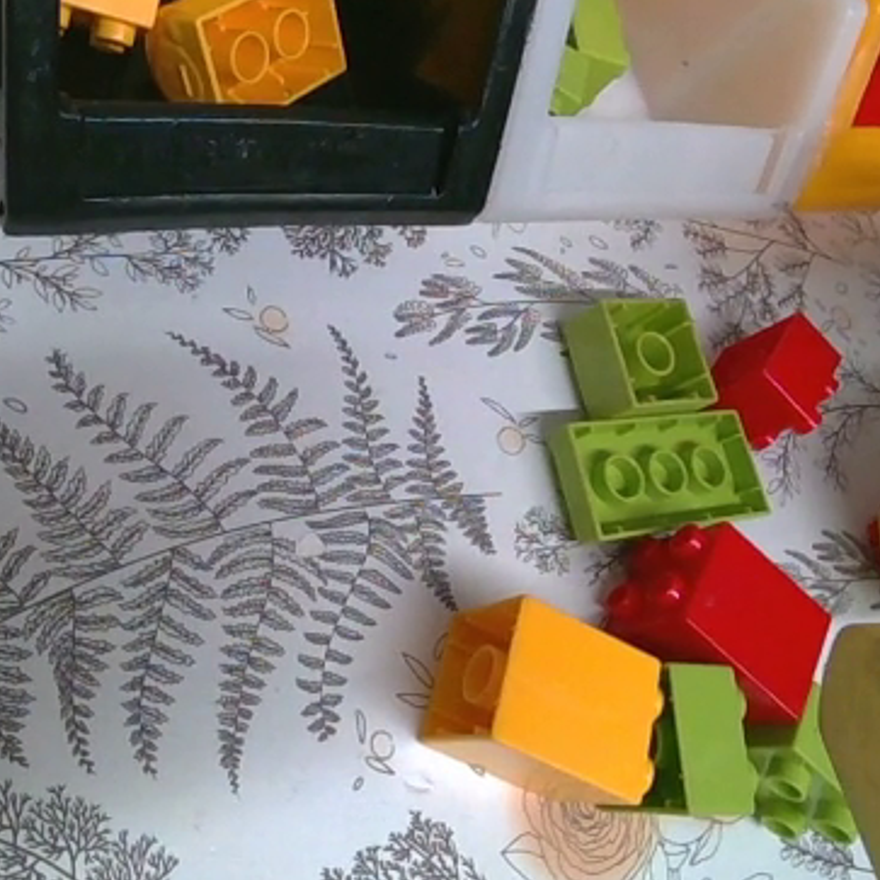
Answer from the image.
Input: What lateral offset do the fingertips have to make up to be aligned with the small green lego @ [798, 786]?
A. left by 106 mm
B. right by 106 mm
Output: B. right by 106 mm
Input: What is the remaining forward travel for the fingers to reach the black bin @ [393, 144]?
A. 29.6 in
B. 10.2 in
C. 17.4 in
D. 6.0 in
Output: D. 6.0 in
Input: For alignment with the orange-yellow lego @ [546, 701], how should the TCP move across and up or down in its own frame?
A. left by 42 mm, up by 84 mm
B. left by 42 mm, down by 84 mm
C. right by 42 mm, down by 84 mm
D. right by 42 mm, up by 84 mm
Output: C. right by 42 mm, down by 84 mm
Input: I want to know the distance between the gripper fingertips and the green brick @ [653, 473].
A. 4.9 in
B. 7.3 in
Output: B. 7.3 in
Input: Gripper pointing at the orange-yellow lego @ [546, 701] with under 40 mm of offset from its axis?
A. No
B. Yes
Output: A. No
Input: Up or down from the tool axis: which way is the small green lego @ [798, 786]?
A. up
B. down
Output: B. down
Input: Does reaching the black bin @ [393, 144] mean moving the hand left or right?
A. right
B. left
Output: A. right
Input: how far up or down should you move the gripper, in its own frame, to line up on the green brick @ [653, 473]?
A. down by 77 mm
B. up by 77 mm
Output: A. down by 77 mm
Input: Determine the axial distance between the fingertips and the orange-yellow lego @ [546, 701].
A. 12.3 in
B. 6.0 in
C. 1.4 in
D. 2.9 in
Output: D. 2.9 in
